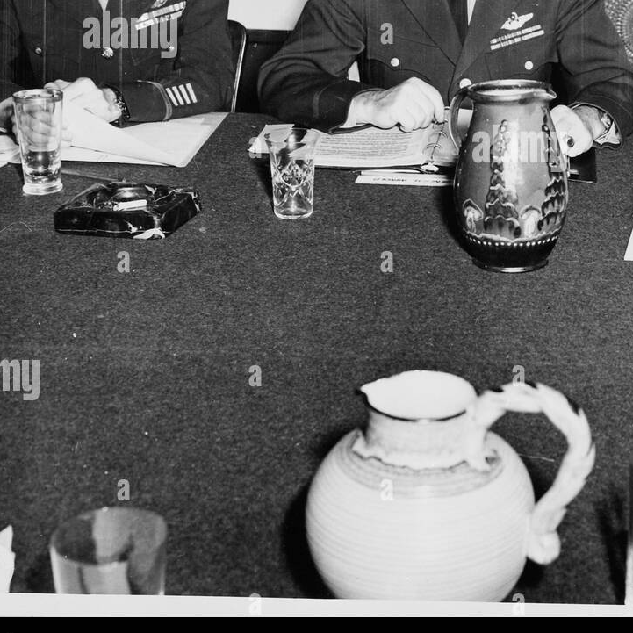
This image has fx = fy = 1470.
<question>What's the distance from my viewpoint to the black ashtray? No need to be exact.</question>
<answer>~171cm.</answer>
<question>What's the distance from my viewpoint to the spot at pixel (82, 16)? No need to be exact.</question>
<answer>~270cm.</answer>
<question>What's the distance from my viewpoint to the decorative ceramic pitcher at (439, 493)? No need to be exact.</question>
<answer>~113cm.</answer>
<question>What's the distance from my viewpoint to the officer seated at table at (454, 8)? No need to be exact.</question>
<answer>~259cm.</answer>
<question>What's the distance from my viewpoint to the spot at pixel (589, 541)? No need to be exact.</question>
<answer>~122cm.</answer>
